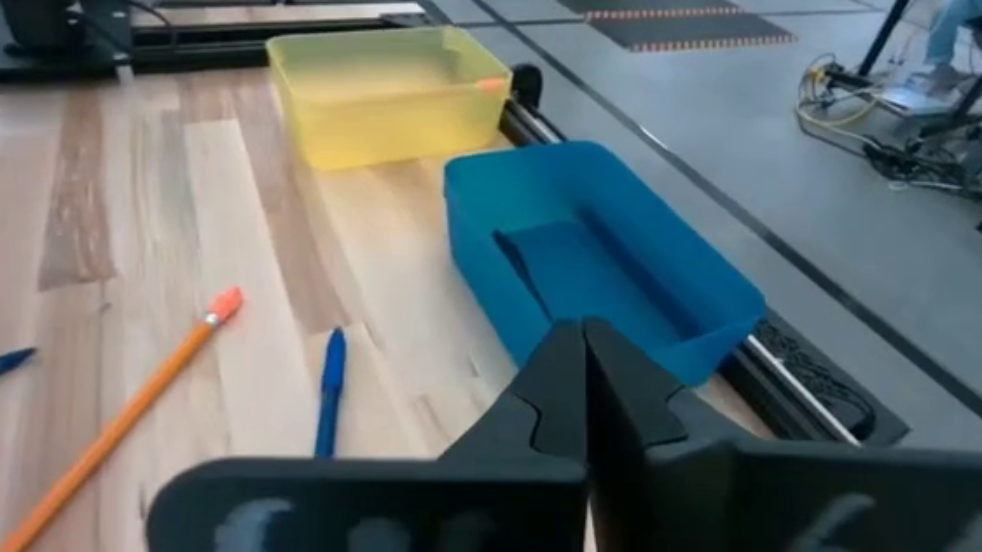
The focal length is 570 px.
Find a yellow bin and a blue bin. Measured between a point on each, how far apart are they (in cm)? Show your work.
Yellow bin: pixel (388, 112), depth ≈ 44.7 cm
Blue bin: pixel (575, 247), depth ≈ 42.1 cm
Offset across the image ≈ 17.9 cm
Depth offset = 44.7 - 42.1 = 2.6 cm
Distance = sqrt(offset across the image^2 + depth offset^2) = sqrt(17.9^2 + 2.6^2) = 18.1 cm
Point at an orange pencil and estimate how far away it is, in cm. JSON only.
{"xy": [226, 304], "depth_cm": 32.8}
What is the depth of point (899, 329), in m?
1.628
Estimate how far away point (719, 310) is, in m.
0.331
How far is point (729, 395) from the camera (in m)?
0.334
